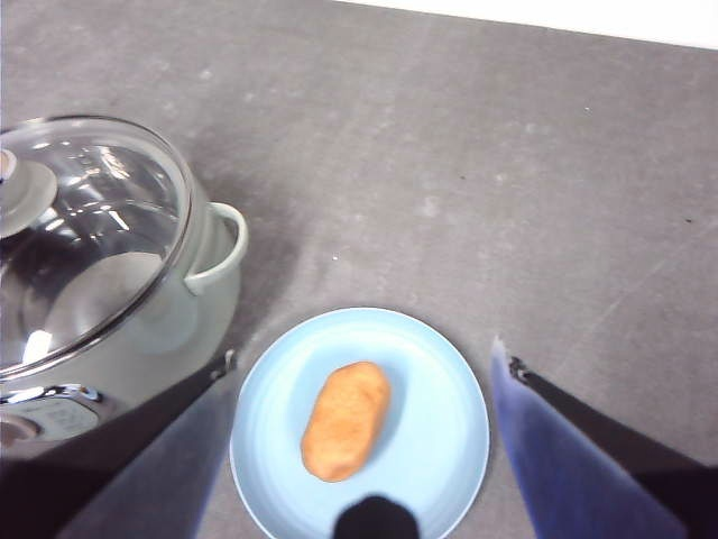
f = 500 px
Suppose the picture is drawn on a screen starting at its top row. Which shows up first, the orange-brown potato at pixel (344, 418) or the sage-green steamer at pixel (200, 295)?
the sage-green steamer
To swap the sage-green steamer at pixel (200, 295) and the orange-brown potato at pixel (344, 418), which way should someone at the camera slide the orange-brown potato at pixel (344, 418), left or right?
left
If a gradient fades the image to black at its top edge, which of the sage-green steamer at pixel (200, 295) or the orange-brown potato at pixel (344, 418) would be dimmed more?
the sage-green steamer
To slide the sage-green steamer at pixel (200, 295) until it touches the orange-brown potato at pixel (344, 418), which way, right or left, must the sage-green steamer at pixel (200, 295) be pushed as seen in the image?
right
